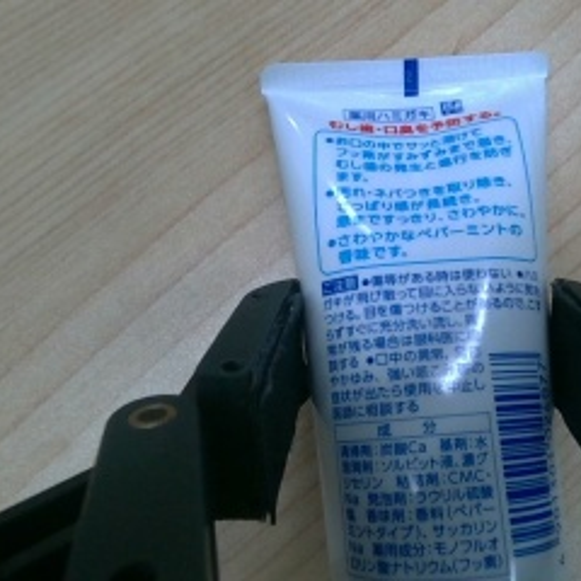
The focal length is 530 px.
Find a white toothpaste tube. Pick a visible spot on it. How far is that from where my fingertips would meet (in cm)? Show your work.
Where the fingertips would meet: pixel (415, 325), depth ≈ 11.4 cm
White toothpaste tube: pixel (410, 136), depth ≈ 8.9 cm
Forward = object depth - fingertip depth = 8.9 - 11.4 = -2.5 cm
Right of the fingertips ≈ -0.3 cm
Down from the fingertips ≈ -3.4 cm
Distance = √(forward² + right² + down²) = √((-2.5)² + (-0.3)² + (-3.4)²) = 4.2 cm
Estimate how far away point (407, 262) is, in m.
0.093
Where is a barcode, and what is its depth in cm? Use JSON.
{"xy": [519, 369], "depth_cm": 8.3}
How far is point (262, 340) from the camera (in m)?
0.076
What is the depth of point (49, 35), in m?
0.122
